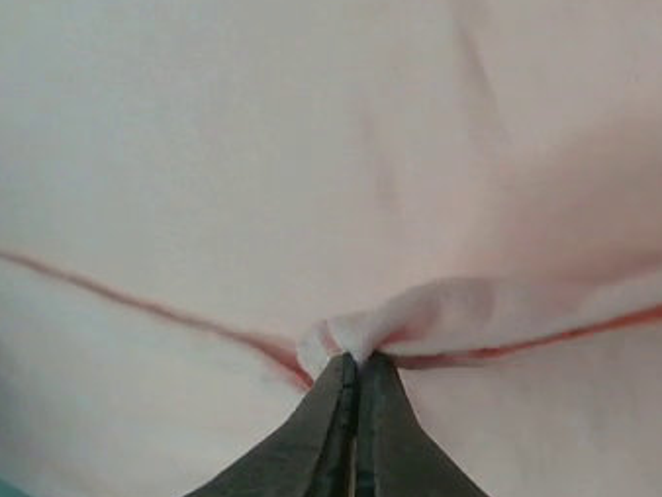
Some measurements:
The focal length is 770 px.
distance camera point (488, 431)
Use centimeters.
22.3
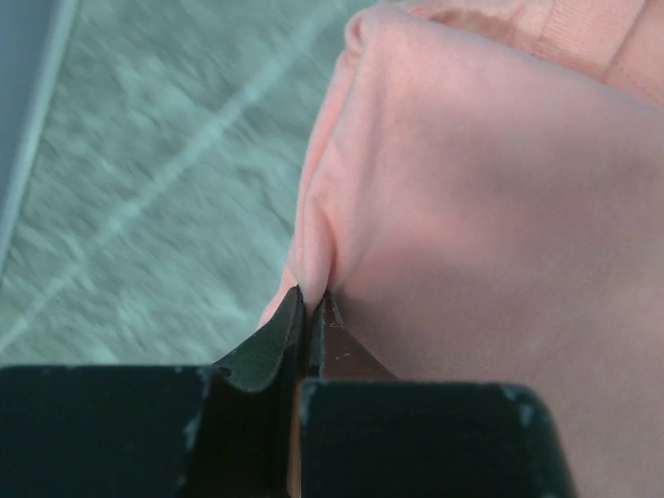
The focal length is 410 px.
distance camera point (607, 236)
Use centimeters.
12.3
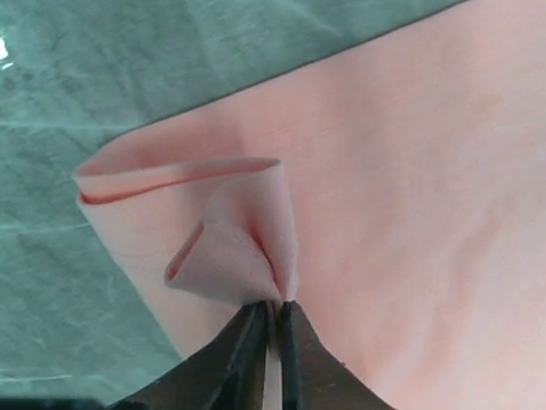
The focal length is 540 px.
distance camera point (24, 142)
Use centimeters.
17.7
